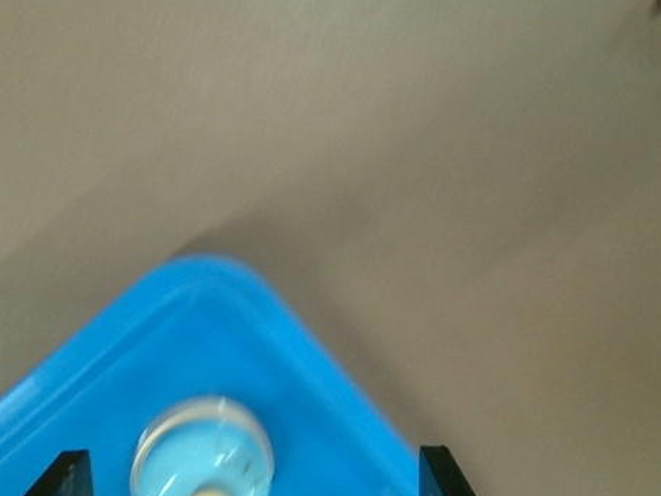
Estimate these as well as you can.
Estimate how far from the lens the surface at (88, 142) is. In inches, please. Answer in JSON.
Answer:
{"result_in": 9.1}
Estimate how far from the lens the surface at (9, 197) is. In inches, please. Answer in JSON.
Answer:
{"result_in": 8.9}
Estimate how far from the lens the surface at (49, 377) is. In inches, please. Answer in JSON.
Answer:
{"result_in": 8.1}
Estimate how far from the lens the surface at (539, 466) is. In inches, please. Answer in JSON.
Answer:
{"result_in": 12.3}
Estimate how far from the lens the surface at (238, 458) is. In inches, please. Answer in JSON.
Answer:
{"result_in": 9.2}
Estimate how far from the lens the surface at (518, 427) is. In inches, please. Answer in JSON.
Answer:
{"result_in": 12.0}
